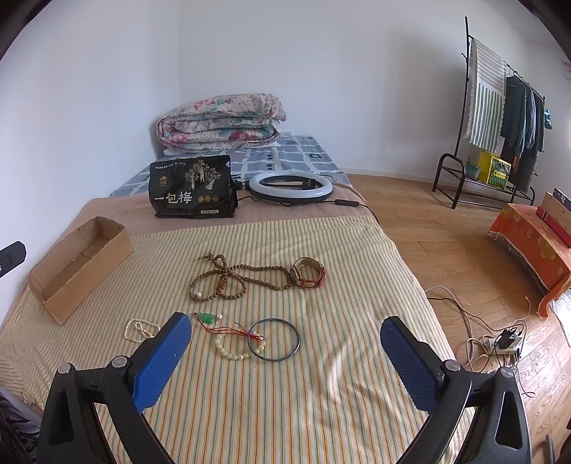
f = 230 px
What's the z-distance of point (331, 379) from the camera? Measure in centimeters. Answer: Point (331, 379) has a depth from the camera of 23.4 cm.
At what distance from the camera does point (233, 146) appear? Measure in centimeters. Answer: Seen from the camera, point (233, 146) lies at a depth of 123.3 cm.
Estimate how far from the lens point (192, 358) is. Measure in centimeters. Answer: Point (192, 358) sits 25.2 cm from the camera.
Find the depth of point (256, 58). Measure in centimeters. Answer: The camera depth at point (256, 58) is 131.4 cm.
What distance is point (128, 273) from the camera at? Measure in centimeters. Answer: From the lens, point (128, 273) is about 37.6 cm away.
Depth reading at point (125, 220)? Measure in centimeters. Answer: The depth of point (125, 220) is 55.3 cm.
